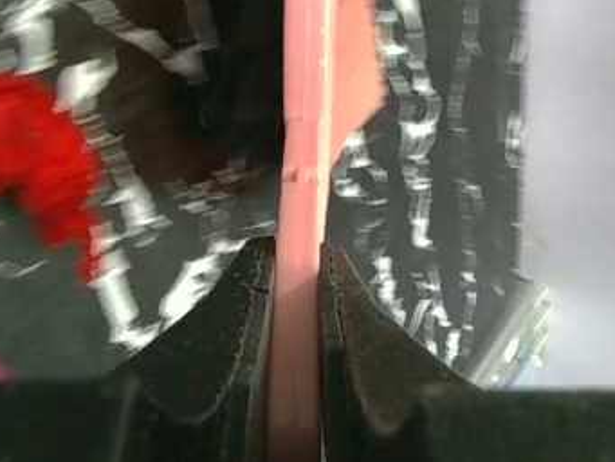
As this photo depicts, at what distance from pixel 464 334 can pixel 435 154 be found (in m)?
0.151

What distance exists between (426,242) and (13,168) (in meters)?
0.246

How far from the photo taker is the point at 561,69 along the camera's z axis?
1.321 ft

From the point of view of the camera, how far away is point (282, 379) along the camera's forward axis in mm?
113

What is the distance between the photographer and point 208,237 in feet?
0.734

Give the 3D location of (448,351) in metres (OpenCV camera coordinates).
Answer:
(0.084, 0.071, 0.427)

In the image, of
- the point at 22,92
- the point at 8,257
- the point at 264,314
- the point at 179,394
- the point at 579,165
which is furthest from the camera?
the point at 579,165

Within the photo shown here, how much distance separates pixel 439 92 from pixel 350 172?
0.237 feet

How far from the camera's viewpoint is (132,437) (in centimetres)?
4.0

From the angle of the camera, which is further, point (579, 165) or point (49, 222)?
point (579, 165)

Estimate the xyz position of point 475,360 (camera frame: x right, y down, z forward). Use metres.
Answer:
(0.110, 0.084, 0.473)

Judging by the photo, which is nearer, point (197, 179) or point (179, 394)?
point (179, 394)

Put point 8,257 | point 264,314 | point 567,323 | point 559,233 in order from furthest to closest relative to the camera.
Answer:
point 567,323 → point 559,233 → point 8,257 → point 264,314

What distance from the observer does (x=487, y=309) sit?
1.526 feet

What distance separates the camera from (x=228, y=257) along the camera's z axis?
0.768ft

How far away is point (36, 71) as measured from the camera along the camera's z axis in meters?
0.158

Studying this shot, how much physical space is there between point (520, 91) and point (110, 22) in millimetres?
288

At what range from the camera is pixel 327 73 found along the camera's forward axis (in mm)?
147

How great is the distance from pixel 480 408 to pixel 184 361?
0.055 m

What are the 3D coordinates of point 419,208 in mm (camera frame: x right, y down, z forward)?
(53, -11, 338)

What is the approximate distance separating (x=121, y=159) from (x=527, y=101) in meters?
0.299

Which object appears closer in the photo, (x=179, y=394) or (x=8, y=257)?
(x=179, y=394)

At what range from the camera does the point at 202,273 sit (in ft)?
0.744
